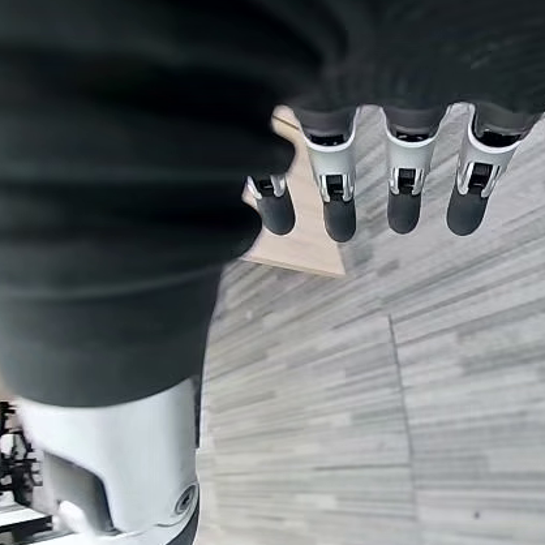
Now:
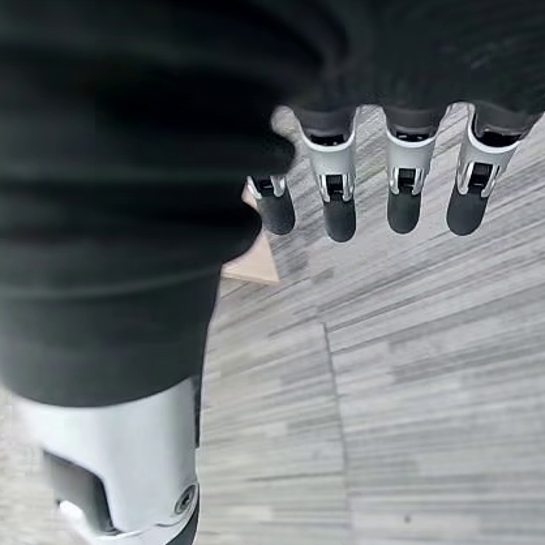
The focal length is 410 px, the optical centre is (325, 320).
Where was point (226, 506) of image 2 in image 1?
[290, 493]
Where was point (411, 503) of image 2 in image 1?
[481, 499]
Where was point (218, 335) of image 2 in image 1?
[283, 329]
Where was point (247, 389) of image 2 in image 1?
[311, 379]
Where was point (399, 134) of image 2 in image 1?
on the gripper
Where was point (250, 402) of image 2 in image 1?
[315, 392]
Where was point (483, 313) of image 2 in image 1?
out of view
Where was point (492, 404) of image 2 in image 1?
out of view
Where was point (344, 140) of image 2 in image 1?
on the gripper
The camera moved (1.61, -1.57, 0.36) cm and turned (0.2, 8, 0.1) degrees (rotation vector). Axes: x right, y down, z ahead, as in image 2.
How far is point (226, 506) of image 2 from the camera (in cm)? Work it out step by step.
Match in image 1: (290, 493)
Lens distortion: small
Corrected for the turn = (290, 493) rotated by (-0.2, -8, -0.1) degrees = (231, 499)
Disparity in y = 499 - 506 = -7 px, too small to triangulate
Depth: about 107.3 cm
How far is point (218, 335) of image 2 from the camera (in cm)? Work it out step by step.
Match in image 1: (283, 329)
Lens distortion: small
Corrected for the turn = (283, 329) rotated by (-0.2, -8, -0.1) degrees = (224, 331)
Disparity in x = 224 - 218 = 6 px, too small to triangulate
Depth: about 113.8 cm
